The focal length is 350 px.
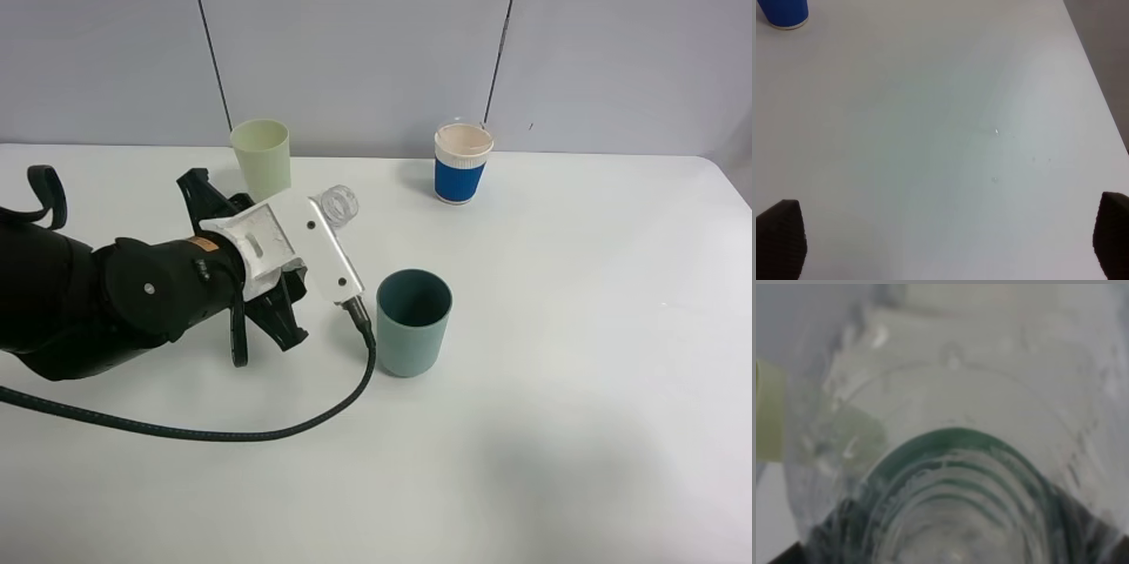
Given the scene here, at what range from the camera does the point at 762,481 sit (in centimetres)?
29.5

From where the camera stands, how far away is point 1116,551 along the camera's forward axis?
7.8 centimetres

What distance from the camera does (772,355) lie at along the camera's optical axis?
0.379 metres

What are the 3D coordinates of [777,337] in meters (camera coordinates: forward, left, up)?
(0.379, 0.178, 0.094)

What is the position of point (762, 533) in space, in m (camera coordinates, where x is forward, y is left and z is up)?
(0.280, 0.144, -0.084)

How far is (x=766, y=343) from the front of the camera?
0.379 m

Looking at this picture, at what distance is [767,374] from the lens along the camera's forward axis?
0.206m

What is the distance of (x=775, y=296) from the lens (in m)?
0.380

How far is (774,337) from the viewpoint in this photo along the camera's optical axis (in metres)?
0.379

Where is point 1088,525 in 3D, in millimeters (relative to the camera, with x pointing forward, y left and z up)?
(91, -36, -25)

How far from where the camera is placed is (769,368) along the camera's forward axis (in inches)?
8.24

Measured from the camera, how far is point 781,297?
38.0cm
